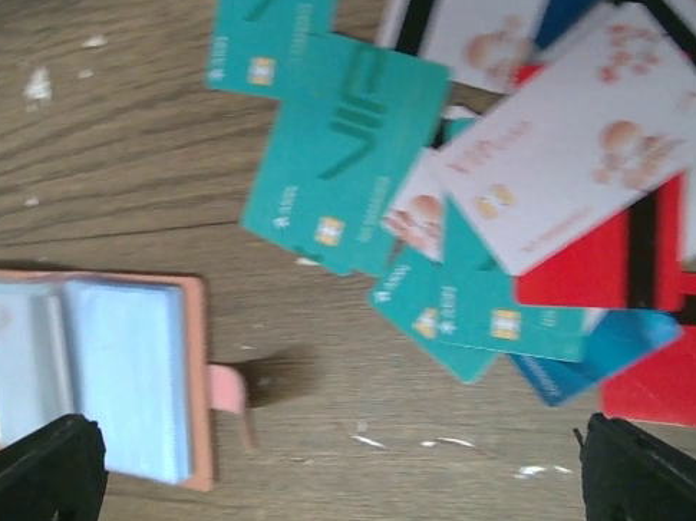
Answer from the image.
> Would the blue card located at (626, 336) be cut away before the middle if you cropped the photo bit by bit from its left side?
no
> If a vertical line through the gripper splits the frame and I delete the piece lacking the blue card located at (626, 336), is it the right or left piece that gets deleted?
left
